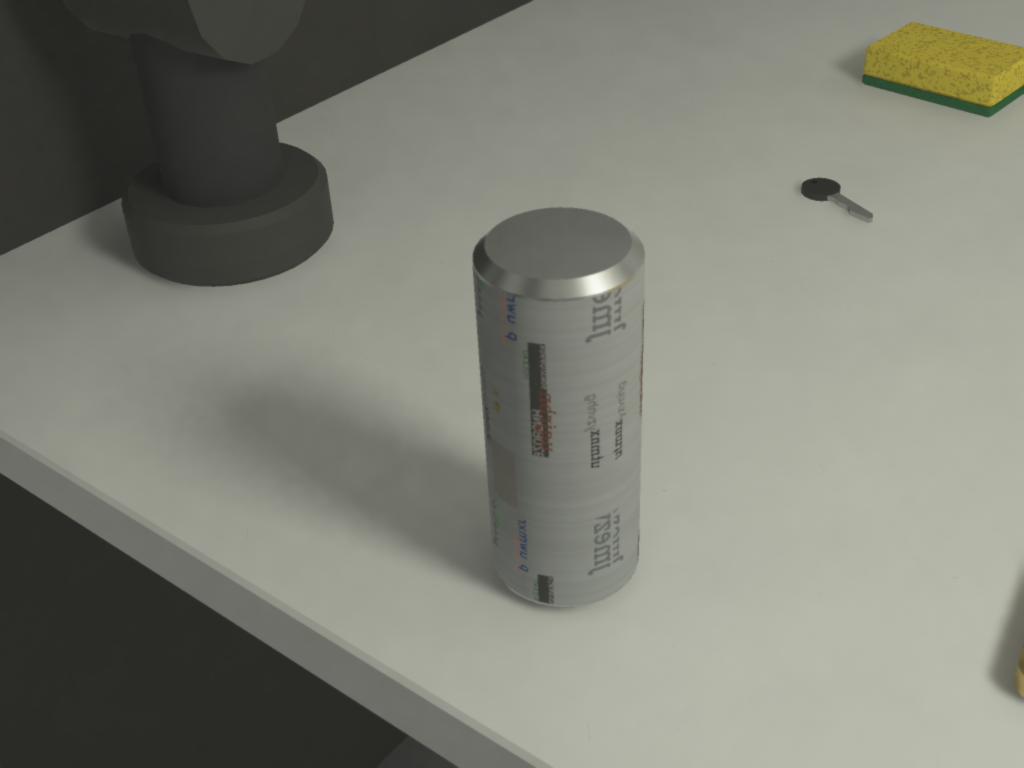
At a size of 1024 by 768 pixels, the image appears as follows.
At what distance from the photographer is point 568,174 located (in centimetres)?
72.0

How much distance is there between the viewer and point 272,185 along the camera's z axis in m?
0.64

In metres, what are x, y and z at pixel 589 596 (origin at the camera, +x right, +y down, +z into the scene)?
(0.027, 0.074, 0.438)

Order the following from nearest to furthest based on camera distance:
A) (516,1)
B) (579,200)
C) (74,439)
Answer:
(74,439) < (579,200) < (516,1)

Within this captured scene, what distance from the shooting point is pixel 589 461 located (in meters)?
0.40

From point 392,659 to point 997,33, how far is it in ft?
2.19

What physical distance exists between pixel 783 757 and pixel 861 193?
0.38 metres

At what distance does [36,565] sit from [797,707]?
0.52 metres

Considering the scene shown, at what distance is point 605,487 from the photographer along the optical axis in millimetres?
412

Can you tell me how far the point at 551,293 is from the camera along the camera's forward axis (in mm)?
366

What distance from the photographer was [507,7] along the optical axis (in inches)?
37.03

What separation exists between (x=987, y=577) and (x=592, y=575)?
0.466ft

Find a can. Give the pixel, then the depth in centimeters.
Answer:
(562, 400), 38.7 centimeters

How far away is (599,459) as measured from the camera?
1.325ft

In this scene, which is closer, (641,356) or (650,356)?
(641,356)

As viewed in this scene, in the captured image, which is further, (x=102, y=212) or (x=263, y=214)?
(x=102, y=212)

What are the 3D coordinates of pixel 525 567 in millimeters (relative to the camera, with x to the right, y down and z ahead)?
(5, 63, 434)

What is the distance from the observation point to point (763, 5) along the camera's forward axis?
0.93m
